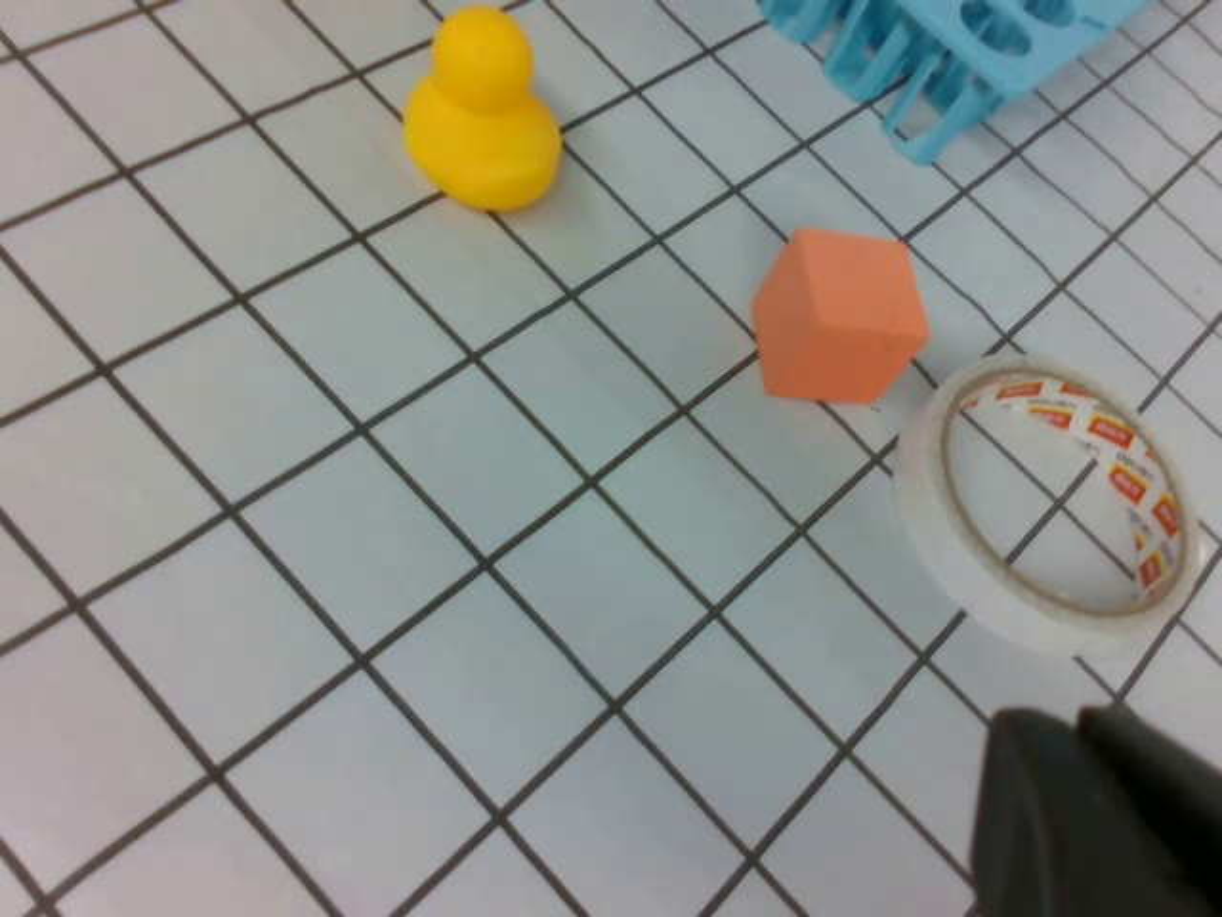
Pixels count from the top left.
A grasp on the orange cube requires a jaw opening of about fifty-six millimetres.
Seen from the camera, the yellow duck lies at a depth of three hundred thirty-four millimetres.
